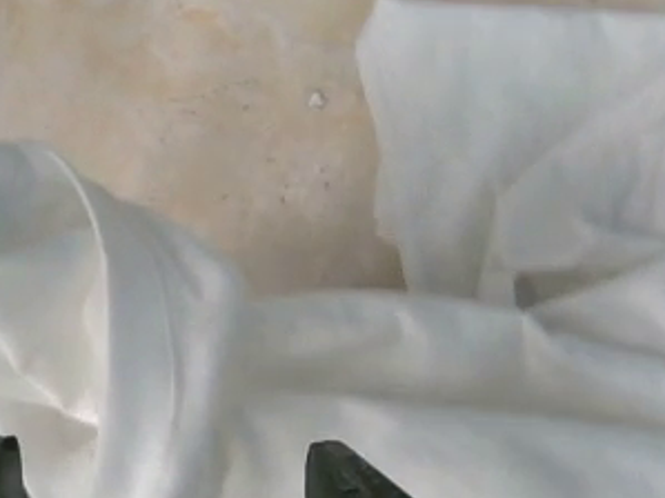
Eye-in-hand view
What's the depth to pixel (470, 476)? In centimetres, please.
25 centimetres
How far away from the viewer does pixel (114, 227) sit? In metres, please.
0.21 metres
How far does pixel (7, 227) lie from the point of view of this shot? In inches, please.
9 inches
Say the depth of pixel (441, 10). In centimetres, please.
38 centimetres
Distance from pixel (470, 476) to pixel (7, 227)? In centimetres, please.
14 centimetres
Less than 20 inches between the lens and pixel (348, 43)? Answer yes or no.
Yes
